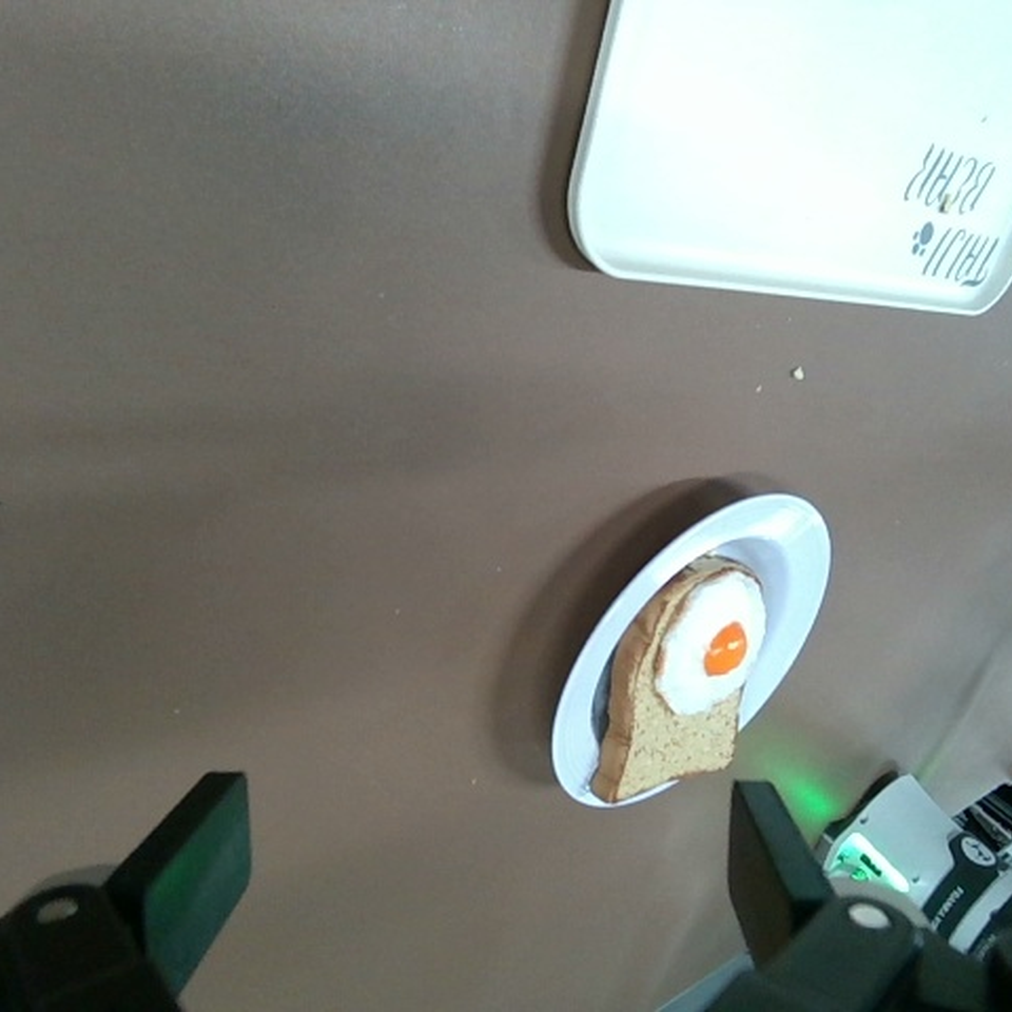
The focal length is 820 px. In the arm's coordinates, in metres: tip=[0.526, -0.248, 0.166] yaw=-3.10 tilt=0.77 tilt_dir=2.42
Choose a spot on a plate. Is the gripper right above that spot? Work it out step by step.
Plate: at (800, 557)
Spot straight below the gripper: (221, 474)
Error right in the image ~ 0.308 m
Error up in the image ~ -0.158 m
Image right, in the arm's axes = (cos(yaw), sin(yaw)) = (cos(-3.10), sin(-3.10)) = (-0.999, -0.042)
Image up, in the arm's axes = (-sin(yaw), cos(yaw)) = (0.042, -0.999)
Move = error right * image right + error up * image up = 0.308 * (-0.999, -0.042) + (-0.158) * (0.042, -0.999) = (-0.314, 0.145) m
Target = tip + move = (0.526, -0.248) + (-0.314, 0.145) = (0.212, -0.103) m
Length of the move = sqrt((-0.314)**2 + 0.145**2) = 0.346 m
Lined up (within 0.02 m)? 0.346 >= 0.02, so no
